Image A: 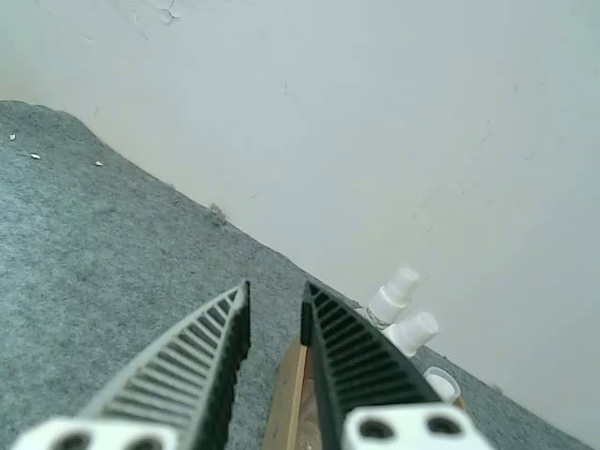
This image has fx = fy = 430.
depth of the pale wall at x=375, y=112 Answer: roughly 48.5 cm
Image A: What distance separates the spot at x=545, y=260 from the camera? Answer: roughly 49.1 cm
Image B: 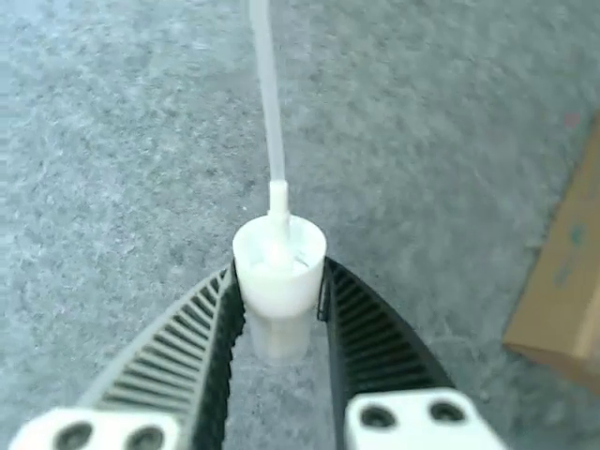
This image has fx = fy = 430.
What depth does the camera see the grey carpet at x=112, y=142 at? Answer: roughly 18.4 cm
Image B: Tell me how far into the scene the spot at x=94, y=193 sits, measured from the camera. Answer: roughly 18.4 cm
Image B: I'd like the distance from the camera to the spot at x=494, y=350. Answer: roughly 21.4 cm
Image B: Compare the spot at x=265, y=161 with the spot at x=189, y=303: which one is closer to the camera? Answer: the spot at x=189, y=303
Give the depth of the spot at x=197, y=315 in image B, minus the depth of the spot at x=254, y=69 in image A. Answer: -39.9 cm
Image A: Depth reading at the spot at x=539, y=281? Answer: roughly 50.4 cm
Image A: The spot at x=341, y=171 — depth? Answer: roughly 52.9 cm
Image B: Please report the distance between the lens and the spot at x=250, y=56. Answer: roughly 19.7 cm
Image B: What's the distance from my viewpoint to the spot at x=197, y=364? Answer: roughly 9.2 cm
